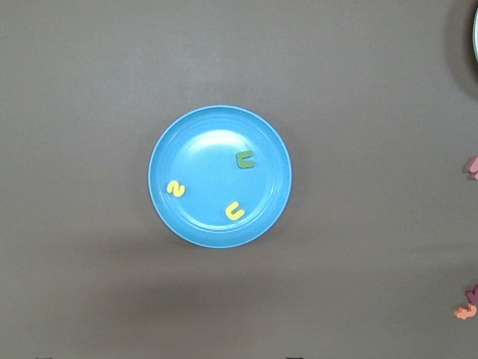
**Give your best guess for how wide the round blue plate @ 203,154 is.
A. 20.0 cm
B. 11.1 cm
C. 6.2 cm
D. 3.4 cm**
A. 20.0 cm

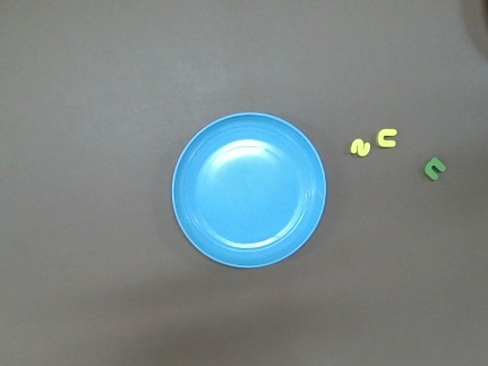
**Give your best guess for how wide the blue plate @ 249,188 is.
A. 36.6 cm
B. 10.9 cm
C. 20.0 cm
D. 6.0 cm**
C. 20.0 cm

